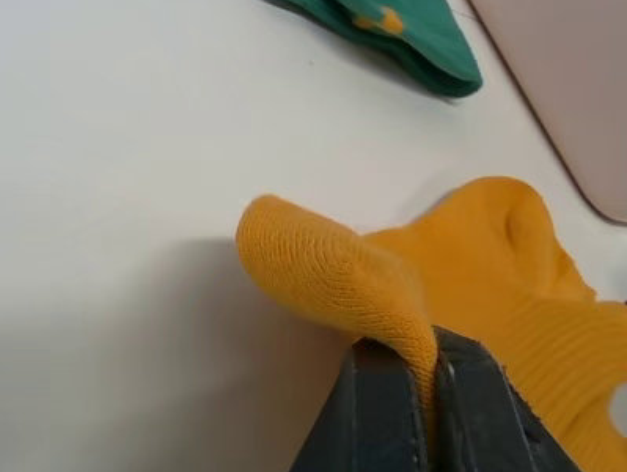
hey which is further back, the spot at pixel (583, 394) or the spot at pixel (513, 222)
a) the spot at pixel (583, 394)
b) the spot at pixel (513, 222)
b) the spot at pixel (513, 222)
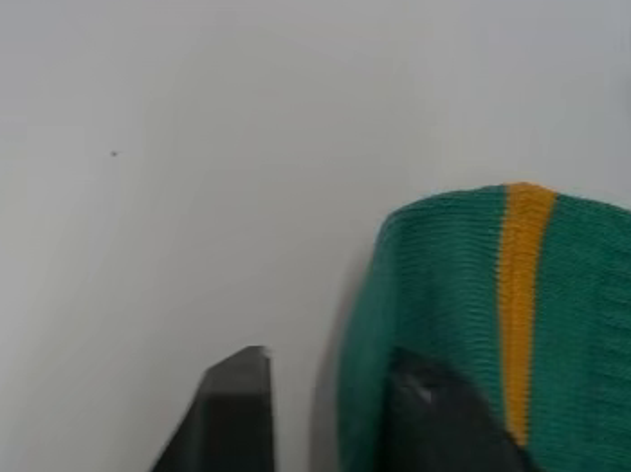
hey which is further back, the spot at pixel (507, 265) or the spot at pixel (172, 195)
a) the spot at pixel (172, 195)
b) the spot at pixel (507, 265)
a) the spot at pixel (172, 195)
